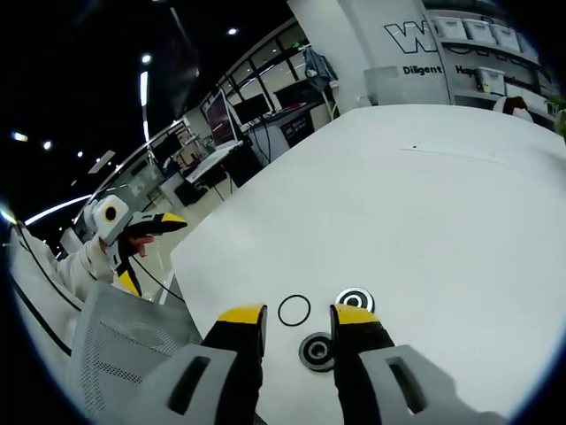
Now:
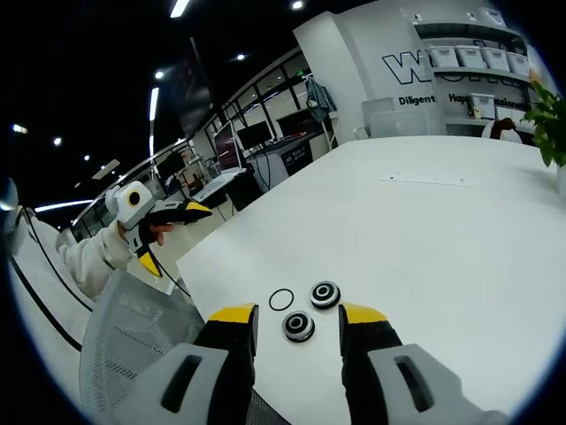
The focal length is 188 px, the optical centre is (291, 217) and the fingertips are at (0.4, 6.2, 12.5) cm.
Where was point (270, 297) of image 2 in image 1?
[279, 305]
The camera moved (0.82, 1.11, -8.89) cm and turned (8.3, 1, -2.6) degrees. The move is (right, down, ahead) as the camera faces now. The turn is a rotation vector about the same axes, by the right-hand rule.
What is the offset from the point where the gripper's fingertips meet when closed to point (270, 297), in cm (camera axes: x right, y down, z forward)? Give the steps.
Same point in image 1: (279, 305)
Lens distortion: small
Without the rotation = (279, 305) rotated by (-8.3, -1, 2.6) degrees = (270, 340)
Disparity in y = 340 - 297 = 43 px
Pixels from centre = 340 - 217 = 123 px
Depth = (focal length * move down - pixels from centre * move ahead) / disparity = (188 * 1.11 - 123 * (-8.89)) / 43 = (208.68 - (-1093.47)) / 43 = 1302.15 / 43 = 30.3 cm
Right of the camera ~ -3.7 cm
Down from the camera ~ 13.8 cm
From the fingertips = (right, down, depth) - fingertips = (-3.7, 13.8, 30.3) - (0.4, 6.2, 12.5) = (-4.1, 7.6, 17.8) cm
Between the fingers? no
